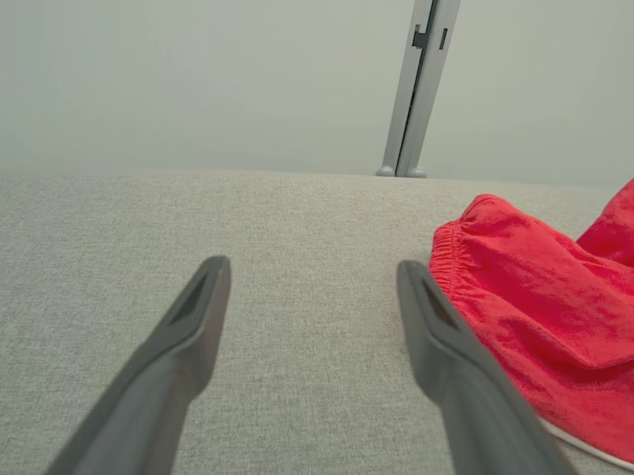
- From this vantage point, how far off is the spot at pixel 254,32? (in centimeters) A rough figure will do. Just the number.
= 70
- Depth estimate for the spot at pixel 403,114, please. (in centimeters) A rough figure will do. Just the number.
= 82
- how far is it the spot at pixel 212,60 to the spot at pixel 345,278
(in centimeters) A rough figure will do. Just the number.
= 57
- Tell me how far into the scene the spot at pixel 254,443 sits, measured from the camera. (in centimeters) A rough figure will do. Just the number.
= 19
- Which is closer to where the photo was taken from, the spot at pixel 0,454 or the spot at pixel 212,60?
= spot at pixel 0,454
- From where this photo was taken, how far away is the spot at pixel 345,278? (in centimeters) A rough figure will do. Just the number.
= 30
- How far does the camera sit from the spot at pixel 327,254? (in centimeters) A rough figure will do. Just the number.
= 32
